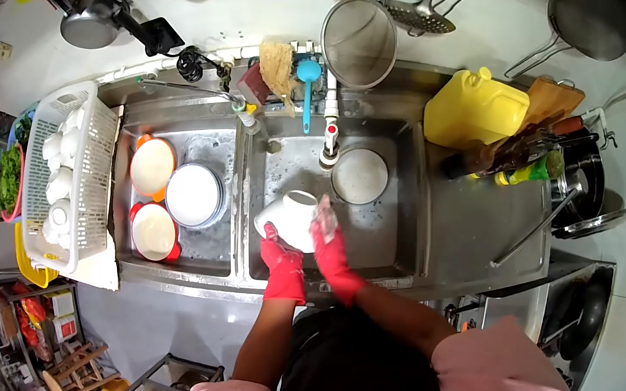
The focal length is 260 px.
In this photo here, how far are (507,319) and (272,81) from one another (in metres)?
0.647

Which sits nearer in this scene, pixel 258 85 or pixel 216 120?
pixel 258 85

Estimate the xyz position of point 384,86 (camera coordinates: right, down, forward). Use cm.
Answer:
(20.7, -31.2, 69.5)

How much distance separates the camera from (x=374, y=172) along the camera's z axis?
0.917m

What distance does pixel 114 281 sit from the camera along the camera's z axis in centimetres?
66.7

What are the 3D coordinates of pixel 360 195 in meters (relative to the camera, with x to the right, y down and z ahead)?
(0.161, 0.001, 0.897)

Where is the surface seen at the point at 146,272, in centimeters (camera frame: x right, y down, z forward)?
(-51.3, 24.2, 67.3)

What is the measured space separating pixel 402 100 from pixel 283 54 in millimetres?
394

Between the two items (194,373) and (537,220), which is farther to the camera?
(194,373)

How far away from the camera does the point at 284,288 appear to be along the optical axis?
48.3 cm

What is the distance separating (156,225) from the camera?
0.841 meters

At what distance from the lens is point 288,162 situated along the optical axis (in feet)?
2.975

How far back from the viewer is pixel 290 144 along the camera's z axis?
0.915 metres

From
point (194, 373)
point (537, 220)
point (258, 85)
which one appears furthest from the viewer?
point (194, 373)

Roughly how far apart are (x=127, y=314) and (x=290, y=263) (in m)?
1.879

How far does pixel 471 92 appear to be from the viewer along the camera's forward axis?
0.439 m

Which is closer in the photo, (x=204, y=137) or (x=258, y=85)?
(x=258, y=85)

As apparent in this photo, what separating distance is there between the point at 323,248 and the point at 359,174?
1.369ft

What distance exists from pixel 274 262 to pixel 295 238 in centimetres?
8.5

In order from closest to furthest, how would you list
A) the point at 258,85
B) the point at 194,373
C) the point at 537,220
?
the point at 258,85, the point at 537,220, the point at 194,373

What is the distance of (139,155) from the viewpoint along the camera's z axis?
2.647ft

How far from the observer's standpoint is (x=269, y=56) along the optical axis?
488mm

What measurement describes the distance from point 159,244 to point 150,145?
356 mm
